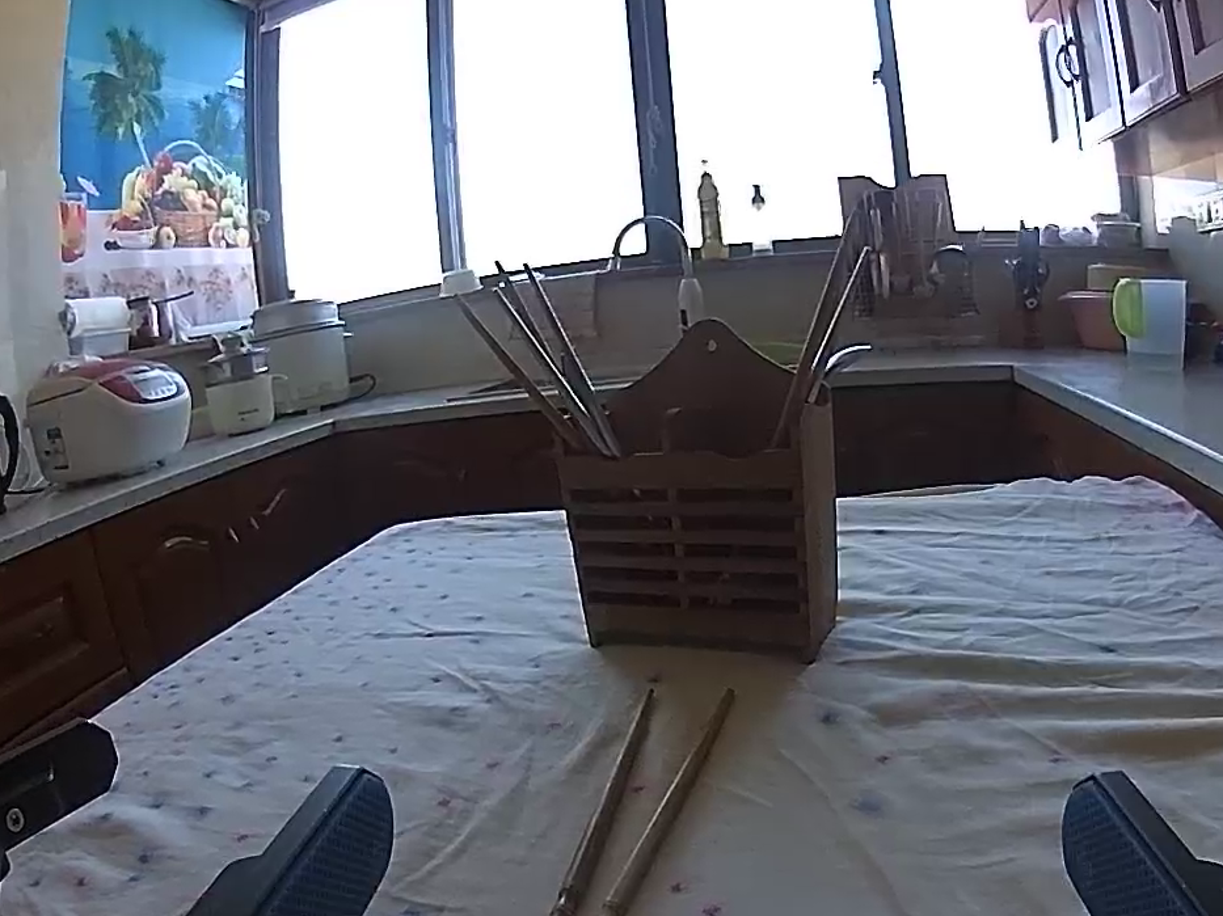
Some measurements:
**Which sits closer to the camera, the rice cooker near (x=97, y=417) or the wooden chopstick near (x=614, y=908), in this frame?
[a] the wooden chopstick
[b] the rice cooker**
[a] the wooden chopstick

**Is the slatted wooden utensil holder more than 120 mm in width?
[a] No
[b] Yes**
[b] Yes

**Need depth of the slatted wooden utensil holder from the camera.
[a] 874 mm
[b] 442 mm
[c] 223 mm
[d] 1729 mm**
[b] 442 mm

